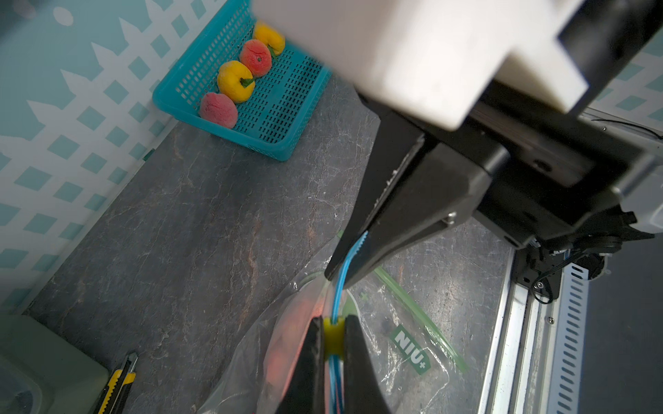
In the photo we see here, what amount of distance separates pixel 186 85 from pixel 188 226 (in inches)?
9.90

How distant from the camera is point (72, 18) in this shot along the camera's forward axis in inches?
13.51

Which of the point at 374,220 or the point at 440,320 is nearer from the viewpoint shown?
the point at 374,220

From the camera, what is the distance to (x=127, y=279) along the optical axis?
15.62 inches

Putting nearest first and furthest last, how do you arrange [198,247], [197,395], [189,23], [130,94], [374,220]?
[374,220], [197,395], [198,247], [130,94], [189,23]

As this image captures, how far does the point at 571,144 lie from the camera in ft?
0.25

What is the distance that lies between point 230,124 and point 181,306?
1.059ft

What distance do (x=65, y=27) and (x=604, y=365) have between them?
0.93 meters

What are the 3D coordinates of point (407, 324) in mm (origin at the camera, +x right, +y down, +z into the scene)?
(117, 186, 371)

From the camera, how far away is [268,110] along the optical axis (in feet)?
1.69

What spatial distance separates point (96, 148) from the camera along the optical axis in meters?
0.43

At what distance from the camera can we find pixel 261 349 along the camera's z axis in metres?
0.36

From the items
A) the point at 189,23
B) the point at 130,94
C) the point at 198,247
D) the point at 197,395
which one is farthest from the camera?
the point at 189,23

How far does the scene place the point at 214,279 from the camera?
397mm

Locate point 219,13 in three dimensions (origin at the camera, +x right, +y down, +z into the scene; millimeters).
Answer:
(-234, -356, 470)

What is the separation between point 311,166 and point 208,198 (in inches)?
8.24

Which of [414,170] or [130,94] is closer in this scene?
[414,170]

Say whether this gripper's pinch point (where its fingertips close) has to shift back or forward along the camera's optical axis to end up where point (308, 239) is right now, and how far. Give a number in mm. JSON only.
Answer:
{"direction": "forward", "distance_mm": 324}

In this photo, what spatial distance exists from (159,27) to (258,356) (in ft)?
1.95

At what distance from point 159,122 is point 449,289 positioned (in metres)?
0.67

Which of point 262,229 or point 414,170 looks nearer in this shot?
point 414,170

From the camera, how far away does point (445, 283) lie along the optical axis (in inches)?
15.45

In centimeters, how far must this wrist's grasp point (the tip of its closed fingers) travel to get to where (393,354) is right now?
32.6

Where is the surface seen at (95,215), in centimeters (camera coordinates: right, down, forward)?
(-47.7, 2.9, 46.2)

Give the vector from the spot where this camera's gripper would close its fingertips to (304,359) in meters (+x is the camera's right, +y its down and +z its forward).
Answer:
(-0.009, -0.004, -0.024)

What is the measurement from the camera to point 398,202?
101 millimetres

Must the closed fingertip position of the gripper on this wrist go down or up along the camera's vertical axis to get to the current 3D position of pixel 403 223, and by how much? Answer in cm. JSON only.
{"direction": "up", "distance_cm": 4.1}
